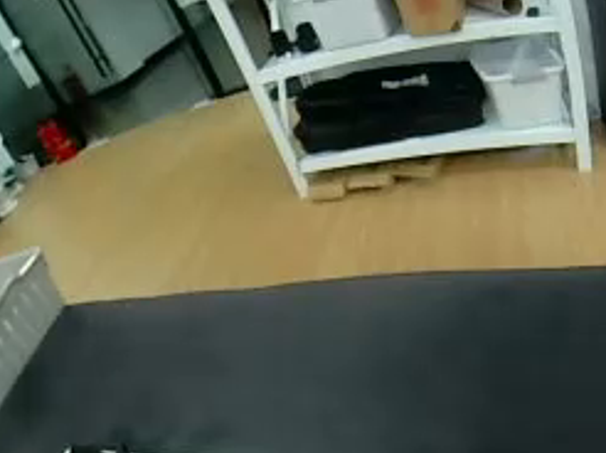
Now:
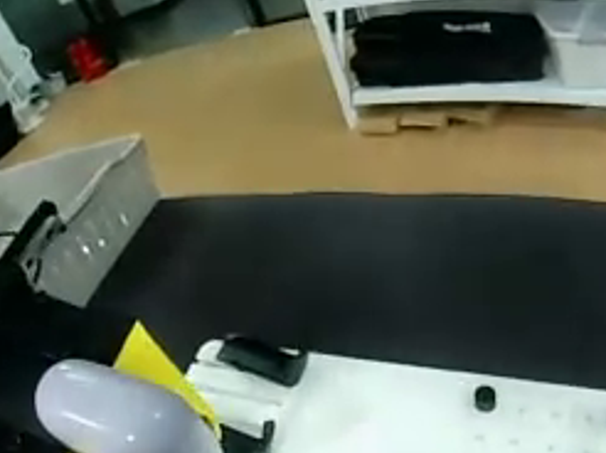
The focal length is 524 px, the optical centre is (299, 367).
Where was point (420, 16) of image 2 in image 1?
[359, 76]
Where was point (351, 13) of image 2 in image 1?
[293, 81]
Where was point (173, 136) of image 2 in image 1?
[137, 217]
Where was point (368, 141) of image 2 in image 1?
[319, 208]
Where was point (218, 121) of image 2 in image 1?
[178, 199]
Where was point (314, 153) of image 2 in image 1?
[266, 225]
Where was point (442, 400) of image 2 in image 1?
out of view
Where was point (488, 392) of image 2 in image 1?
out of view
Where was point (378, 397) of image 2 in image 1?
out of view
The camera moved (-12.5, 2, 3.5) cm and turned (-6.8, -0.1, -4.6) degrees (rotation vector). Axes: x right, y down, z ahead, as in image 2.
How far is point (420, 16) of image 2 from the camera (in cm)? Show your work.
Same point in image 1: (359, 76)
Lens distortion: too large to triangulate
Estimated depth ≈ 169.3 cm
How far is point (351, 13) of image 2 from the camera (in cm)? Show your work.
Same point in image 1: (293, 81)
Lens distortion: too large to triangulate
Estimated depth ≈ 176.8 cm
